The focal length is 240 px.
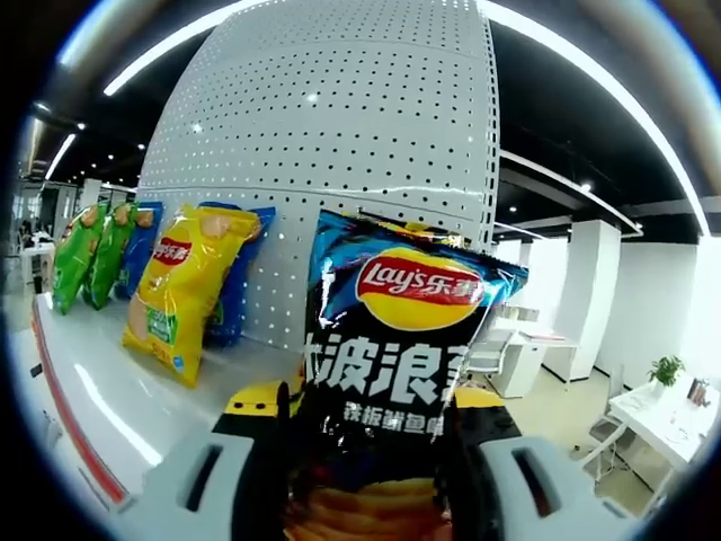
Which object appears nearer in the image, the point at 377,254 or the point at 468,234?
the point at 377,254

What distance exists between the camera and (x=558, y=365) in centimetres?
262.0

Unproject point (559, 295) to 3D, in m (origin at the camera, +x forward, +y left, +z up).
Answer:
(3.021, -3.093, -0.415)

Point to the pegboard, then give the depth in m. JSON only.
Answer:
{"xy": [338, 147], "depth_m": 0.281}

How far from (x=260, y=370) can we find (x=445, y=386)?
0.760 feet

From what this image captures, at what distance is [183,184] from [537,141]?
2.912 metres

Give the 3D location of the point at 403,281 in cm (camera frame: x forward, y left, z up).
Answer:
(9.0, -1.2, -0.4)

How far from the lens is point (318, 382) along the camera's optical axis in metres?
0.077

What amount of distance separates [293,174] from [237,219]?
0.346 feet

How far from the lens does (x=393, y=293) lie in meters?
0.088

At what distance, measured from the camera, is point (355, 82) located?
0.275 m

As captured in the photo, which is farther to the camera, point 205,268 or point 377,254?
point 205,268

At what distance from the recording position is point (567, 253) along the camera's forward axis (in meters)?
2.994

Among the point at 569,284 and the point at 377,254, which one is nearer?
the point at 377,254

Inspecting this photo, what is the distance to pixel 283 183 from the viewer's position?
0.948 feet

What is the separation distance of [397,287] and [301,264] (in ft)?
0.750

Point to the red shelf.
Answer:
(68, 396)

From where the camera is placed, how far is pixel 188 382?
0.501 feet

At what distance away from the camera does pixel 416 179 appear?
0.907 feet
